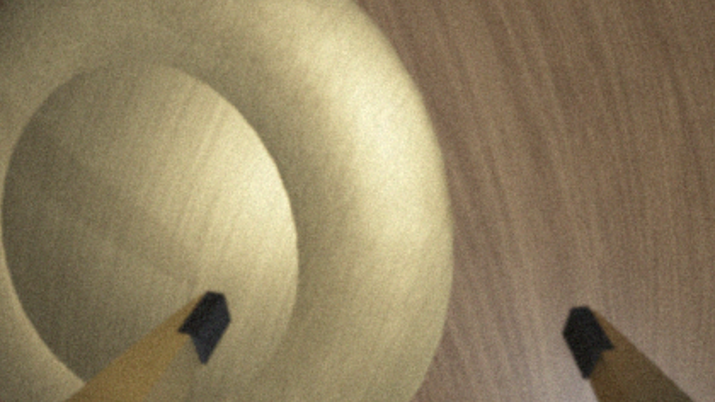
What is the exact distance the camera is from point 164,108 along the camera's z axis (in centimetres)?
11.2

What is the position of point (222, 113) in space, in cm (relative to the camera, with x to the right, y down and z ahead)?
(-4.5, -2.9, 11.4)

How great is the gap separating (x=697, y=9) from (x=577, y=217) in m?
0.177

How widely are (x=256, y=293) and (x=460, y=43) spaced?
0.383ft

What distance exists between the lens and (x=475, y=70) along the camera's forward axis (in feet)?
0.414

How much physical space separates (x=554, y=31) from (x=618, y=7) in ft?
0.168

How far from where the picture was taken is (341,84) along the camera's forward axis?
0.109m

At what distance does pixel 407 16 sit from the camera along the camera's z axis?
4.77 inches

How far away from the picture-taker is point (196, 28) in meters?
0.105

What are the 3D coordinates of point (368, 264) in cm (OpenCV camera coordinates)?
(0.3, 2.1, 11.8)

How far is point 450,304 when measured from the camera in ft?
0.442

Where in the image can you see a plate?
[191,183]

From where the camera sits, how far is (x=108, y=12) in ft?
0.325

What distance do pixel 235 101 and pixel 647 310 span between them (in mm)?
224

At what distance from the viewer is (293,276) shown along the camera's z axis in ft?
0.403
